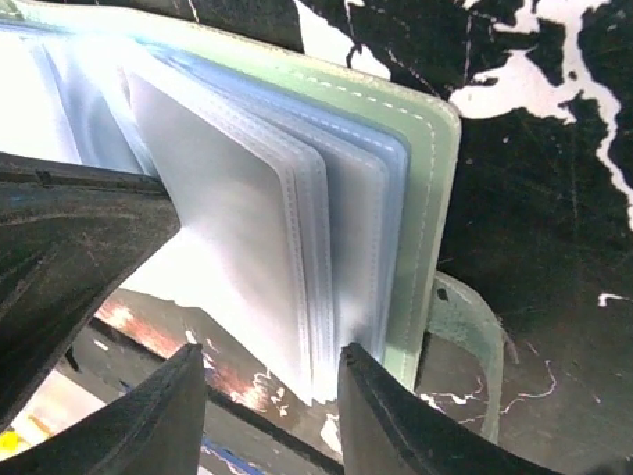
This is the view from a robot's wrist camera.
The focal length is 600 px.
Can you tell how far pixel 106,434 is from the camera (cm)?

8.4 centimetres

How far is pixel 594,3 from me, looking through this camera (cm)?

7.9 centimetres

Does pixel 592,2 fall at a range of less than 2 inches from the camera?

no

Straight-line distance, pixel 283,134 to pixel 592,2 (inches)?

2.0 inches

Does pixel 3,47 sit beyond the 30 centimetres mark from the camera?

no

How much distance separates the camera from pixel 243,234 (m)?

0.133 metres

